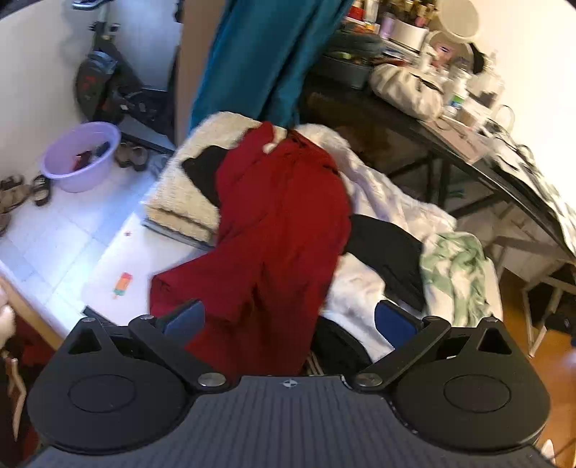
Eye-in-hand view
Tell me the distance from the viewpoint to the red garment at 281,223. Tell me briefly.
The red garment at 281,223 sits 43.5 cm from the camera.
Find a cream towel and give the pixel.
187,188
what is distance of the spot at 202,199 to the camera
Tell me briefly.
Measured from the camera, the spot at 202,199 is 42.7 cm away.
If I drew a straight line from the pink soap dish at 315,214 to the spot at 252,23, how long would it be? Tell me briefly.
I can't find the pink soap dish in this picture.
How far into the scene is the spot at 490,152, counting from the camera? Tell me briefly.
Looking through the camera, the spot at 490,152 is about 60.2 cm away.
